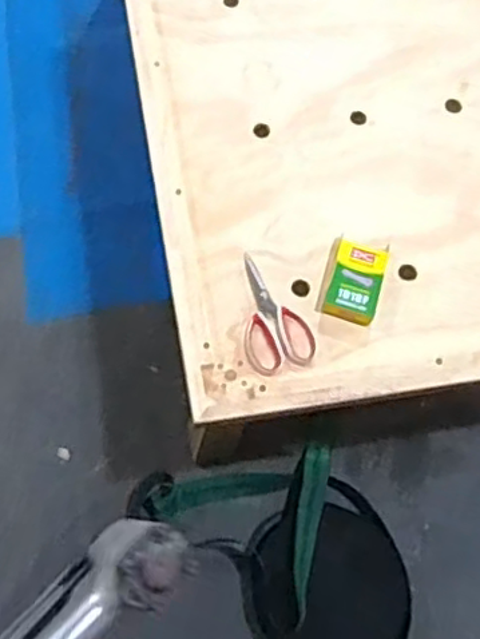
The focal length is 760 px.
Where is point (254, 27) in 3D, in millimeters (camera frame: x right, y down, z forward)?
(28, -537, 1351)

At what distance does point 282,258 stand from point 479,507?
2.006ft

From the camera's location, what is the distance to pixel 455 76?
132.6cm

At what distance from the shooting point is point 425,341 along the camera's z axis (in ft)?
3.764

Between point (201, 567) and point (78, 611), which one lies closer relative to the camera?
point (78, 611)

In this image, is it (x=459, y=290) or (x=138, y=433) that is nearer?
(x=459, y=290)

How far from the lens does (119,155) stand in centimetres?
163.9

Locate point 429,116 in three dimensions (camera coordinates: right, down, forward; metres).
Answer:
(0.325, -0.350, 1.303)

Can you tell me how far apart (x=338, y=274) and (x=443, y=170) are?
10.95 inches

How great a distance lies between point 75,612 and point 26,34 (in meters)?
1.584

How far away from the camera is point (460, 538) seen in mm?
1432

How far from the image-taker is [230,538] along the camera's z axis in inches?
53.94

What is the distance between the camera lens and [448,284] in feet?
3.899

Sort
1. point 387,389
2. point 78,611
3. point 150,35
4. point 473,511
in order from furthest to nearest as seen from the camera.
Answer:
1. point 473,511
2. point 150,35
3. point 387,389
4. point 78,611

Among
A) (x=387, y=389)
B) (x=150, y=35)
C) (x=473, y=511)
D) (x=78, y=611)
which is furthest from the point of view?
(x=473, y=511)

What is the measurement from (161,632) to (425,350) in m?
0.645

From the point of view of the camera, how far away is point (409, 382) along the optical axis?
1.118m

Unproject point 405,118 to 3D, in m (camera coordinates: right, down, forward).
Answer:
(0.285, -0.348, 1.303)

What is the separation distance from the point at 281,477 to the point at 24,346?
53.8 centimetres

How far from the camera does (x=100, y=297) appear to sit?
150.1cm

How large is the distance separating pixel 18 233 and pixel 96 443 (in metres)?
0.490

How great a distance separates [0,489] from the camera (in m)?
1.383

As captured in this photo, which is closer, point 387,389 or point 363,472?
point 387,389
